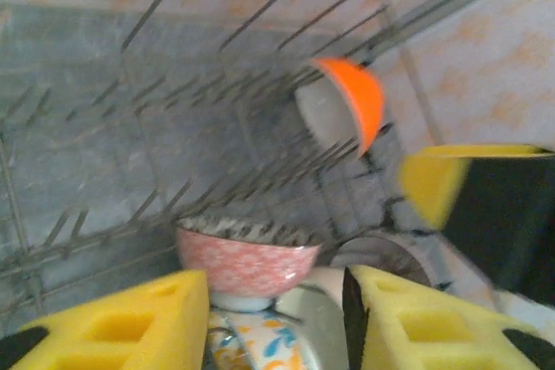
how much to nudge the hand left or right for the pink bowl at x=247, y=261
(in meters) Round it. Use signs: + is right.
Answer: -0.02
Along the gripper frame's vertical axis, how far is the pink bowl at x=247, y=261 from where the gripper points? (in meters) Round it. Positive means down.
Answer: 0.11
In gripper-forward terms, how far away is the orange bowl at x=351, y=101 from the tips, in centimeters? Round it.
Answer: 27
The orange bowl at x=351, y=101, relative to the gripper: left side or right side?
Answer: right
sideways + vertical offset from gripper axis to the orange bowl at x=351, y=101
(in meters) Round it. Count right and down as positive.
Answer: (0.07, 0.05)
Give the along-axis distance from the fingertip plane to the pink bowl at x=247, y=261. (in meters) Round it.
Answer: 0.13
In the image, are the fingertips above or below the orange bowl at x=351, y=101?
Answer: below
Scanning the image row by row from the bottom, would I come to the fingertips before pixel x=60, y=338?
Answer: no
